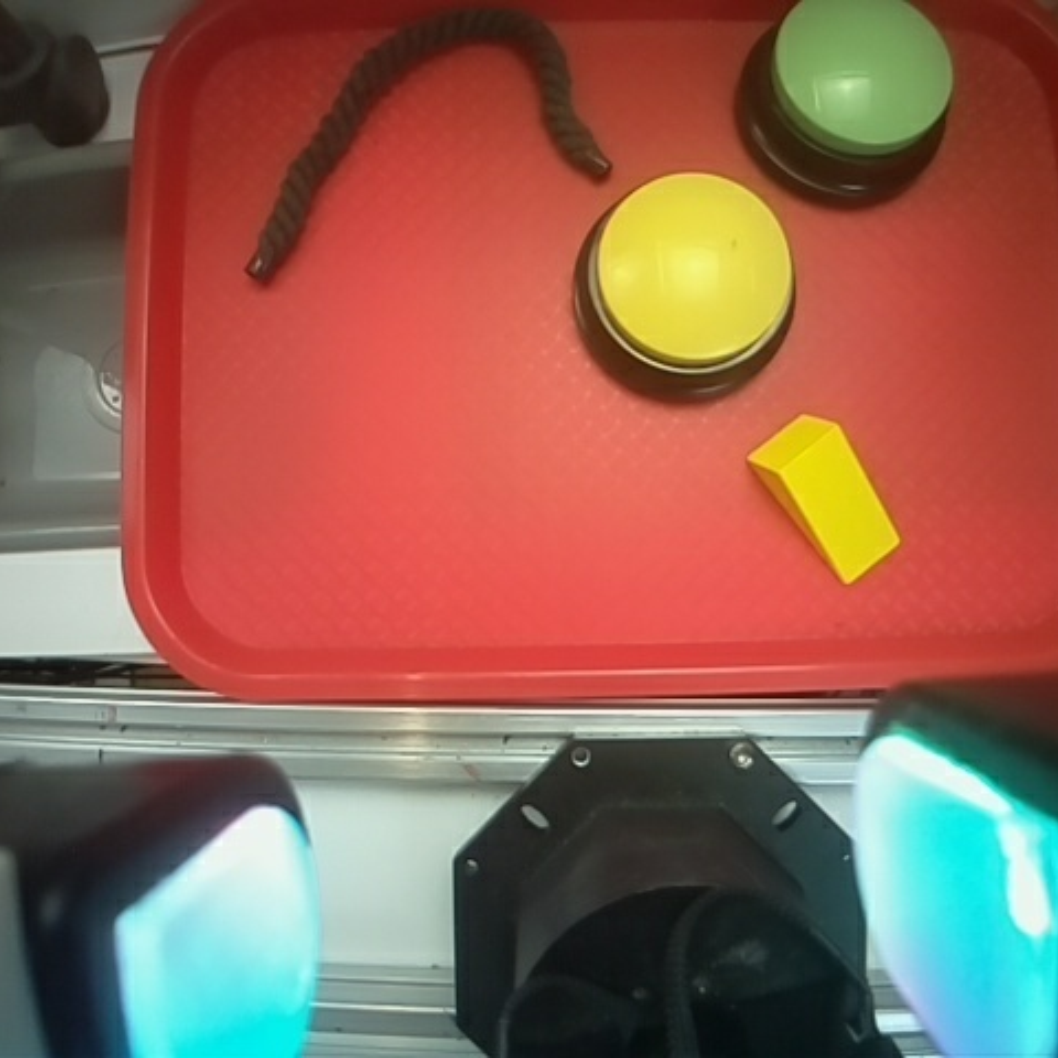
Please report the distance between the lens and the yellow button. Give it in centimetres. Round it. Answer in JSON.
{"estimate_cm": 26}
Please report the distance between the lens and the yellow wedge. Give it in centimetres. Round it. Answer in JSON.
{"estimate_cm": 28}
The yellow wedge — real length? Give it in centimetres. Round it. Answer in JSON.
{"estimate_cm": 6}
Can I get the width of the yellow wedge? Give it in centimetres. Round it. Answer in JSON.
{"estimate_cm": 3}
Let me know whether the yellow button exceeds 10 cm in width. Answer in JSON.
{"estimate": false}
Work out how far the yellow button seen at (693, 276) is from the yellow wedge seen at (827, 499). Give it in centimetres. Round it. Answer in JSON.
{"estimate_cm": 10}
